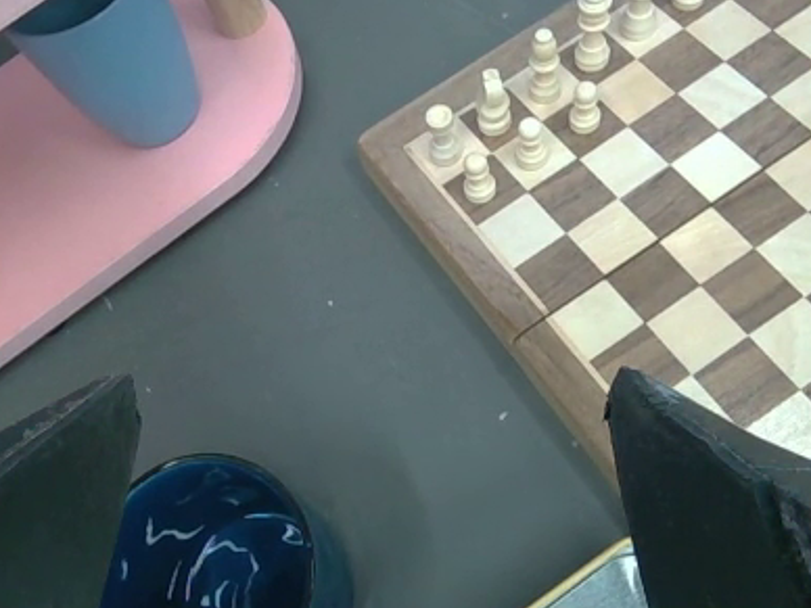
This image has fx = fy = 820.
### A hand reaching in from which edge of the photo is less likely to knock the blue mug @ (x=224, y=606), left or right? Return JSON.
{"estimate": "right"}

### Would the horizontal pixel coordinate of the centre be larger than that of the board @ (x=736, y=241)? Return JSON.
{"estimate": "no"}

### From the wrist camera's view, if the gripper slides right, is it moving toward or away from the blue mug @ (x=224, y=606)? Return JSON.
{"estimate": "away from"}

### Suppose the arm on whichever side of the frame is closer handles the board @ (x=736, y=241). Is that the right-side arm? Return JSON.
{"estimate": "yes"}

